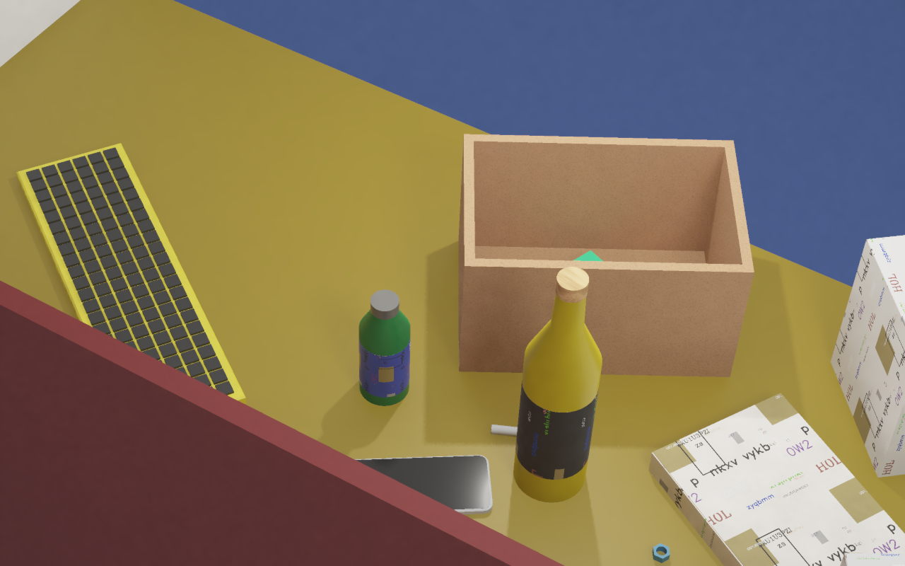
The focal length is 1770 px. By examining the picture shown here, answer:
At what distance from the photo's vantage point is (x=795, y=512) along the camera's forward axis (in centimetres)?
179.7

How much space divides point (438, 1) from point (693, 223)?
5.212 ft

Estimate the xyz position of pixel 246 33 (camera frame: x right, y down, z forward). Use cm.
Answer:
(-27.1, -32.8, 232.8)

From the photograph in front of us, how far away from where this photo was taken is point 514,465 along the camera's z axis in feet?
6.058

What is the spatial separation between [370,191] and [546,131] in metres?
1.186

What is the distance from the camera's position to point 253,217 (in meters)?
2.100

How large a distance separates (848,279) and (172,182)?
1.374 metres

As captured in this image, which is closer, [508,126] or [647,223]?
[647,223]

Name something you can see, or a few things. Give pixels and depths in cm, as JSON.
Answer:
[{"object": "keyboard", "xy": [123, 263], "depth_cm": 202.2}]

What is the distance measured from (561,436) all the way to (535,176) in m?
0.363

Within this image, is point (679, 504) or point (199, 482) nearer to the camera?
point (199, 482)

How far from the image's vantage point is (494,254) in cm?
206.7

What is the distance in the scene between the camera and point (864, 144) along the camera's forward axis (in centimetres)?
328.2

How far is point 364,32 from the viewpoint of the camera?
3.454 m

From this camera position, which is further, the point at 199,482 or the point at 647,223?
the point at 647,223

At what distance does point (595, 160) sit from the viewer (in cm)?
197.4

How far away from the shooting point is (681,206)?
202.8 cm

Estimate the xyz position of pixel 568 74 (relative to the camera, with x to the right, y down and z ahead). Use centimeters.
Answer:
(22.1, -39.9, 338.9)
